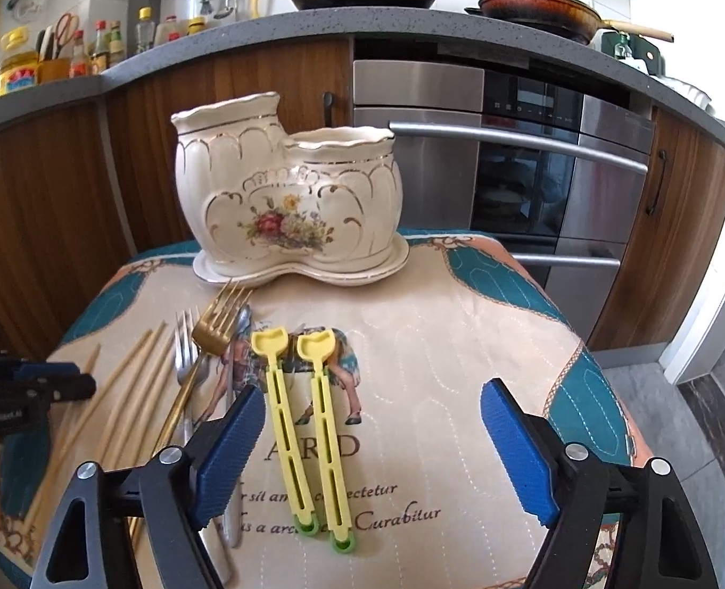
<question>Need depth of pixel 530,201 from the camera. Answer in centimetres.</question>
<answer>Around 51 cm.</answer>
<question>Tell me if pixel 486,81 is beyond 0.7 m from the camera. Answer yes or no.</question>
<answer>no</answer>
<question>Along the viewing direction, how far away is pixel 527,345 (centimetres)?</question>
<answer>Roughly 20 cm from the viewpoint.</answer>
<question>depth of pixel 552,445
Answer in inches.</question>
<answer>The depth is 3 in.</answer>
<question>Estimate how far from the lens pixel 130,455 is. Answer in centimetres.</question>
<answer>Its depth is about 13 cm.</answer>
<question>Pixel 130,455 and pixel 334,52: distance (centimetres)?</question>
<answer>About 52 cm.</answer>
